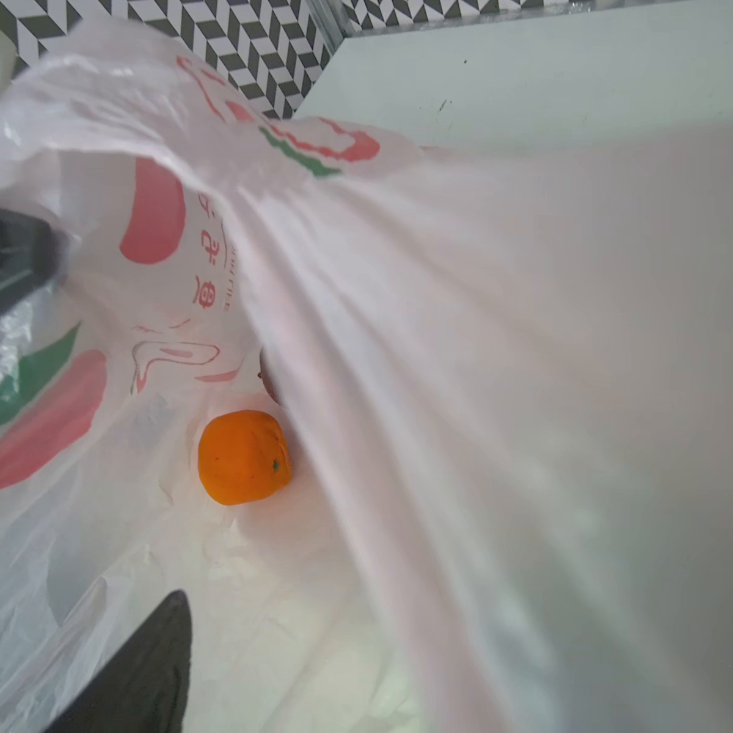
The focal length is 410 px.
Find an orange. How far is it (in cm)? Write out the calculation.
Pixel: (243, 466)
Endpoints: (197, 467), (288, 447)
Size in pixels = sqrt((288 - 197)**2 + (467 - 447)**2) = 93 px
Real size ~ 7.1 cm
Depth = focal length * real size / size in pixels = 410 * 7.1 / 93 = 31.3 cm
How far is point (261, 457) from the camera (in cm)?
30.6
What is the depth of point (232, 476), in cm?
30.6
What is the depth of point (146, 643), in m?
0.074
